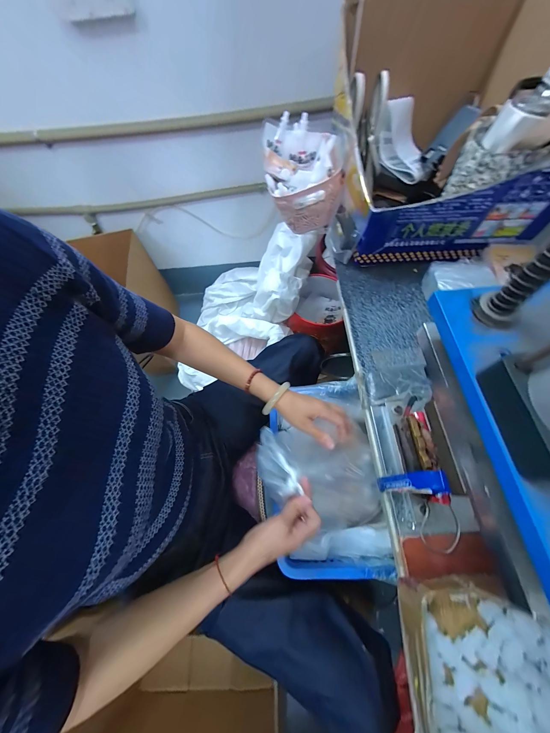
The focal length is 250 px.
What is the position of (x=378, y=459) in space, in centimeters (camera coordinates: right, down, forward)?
(16.9, 15.0, 40.2)

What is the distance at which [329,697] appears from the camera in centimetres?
37.0

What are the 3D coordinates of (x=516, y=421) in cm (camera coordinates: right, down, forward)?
(15.7, 3.6, 16.1)

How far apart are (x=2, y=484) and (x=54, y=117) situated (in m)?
1.209

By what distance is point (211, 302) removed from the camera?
131.2 cm

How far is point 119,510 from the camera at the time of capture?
0.706ft

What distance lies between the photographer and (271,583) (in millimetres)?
439

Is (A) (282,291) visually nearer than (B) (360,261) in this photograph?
No

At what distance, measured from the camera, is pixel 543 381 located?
0.465 ft

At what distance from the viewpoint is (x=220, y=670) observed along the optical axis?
743 mm

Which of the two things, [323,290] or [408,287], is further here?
[323,290]

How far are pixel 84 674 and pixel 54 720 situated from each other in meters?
0.029

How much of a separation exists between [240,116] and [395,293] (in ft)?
2.523

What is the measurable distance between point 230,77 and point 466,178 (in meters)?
1.275

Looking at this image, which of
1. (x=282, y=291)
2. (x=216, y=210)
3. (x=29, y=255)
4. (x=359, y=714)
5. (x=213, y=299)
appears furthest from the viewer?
(x=213, y=299)

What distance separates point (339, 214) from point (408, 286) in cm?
21.1

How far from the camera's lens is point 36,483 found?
0.557 ft

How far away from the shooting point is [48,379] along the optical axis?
0.626 feet

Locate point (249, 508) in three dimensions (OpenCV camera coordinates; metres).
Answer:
(-0.056, 0.320, 0.557)

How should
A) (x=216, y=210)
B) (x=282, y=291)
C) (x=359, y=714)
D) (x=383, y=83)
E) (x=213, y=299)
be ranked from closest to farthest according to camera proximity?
(x=359, y=714) → (x=383, y=83) → (x=282, y=291) → (x=216, y=210) → (x=213, y=299)

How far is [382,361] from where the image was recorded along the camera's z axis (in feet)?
1.484

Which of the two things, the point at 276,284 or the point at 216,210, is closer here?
the point at 276,284

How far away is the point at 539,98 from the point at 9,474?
2.568 ft
